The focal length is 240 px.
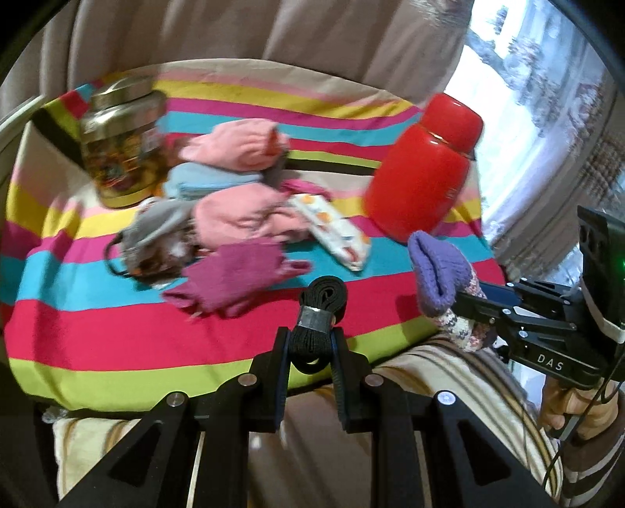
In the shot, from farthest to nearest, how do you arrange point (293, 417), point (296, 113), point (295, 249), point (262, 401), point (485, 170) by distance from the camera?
point (485, 170), point (296, 113), point (295, 249), point (293, 417), point (262, 401)

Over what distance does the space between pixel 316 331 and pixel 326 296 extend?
1.9 cm

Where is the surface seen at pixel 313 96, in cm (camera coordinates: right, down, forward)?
(1.3, -44.4, 50.1)

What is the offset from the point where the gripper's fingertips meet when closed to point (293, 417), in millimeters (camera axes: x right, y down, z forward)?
(-10, 62, 7)

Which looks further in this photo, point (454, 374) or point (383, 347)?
point (383, 347)

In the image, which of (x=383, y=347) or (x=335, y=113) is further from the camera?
(x=335, y=113)

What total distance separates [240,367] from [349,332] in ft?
0.373

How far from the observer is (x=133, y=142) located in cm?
19.9

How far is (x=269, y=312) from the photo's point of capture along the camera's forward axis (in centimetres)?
22.9

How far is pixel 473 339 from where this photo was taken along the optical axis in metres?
0.158

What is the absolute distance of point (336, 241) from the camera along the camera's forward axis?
26.6 cm

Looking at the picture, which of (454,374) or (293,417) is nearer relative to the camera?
(293,417)

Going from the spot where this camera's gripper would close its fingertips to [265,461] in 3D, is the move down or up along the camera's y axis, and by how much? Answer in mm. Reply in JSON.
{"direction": "down", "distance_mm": 72}

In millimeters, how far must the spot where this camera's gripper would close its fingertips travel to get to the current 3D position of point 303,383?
100

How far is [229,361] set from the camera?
0.191 m

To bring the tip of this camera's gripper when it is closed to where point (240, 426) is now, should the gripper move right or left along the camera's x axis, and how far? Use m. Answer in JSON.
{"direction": "left", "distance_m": 0.019}

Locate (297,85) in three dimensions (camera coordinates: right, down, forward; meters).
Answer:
(-0.028, -0.456, 0.469)

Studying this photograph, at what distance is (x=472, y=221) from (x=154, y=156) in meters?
0.606

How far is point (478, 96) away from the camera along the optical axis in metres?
0.554

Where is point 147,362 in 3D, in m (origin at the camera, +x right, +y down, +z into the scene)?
(-0.141, 0.081, 0.166)

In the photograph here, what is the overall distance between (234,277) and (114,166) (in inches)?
8.68

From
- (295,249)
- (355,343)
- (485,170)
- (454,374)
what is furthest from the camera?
(485,170)

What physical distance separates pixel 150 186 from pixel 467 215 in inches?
23.91

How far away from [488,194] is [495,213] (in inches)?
5.03

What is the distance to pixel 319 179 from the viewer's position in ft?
1.305

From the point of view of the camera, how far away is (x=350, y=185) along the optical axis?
16.28 inches

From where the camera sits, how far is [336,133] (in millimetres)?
552
